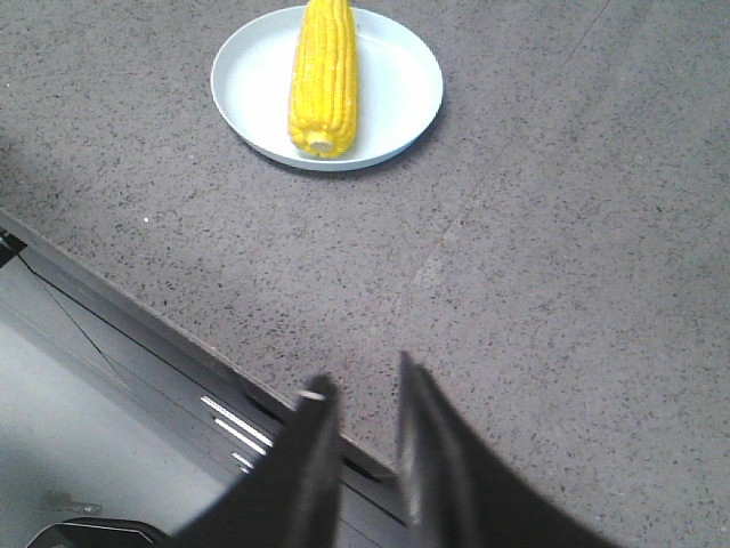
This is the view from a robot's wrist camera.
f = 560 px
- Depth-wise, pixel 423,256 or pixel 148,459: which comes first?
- Pixel 423,256.
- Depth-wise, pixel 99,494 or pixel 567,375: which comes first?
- Pixel 567,375.
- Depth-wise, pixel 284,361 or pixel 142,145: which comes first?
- Pixel 284,361.
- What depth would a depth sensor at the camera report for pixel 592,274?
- About 0.390 m.
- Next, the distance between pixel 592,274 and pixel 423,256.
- About 0.117 m.
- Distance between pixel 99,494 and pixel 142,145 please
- About 0.937 m.
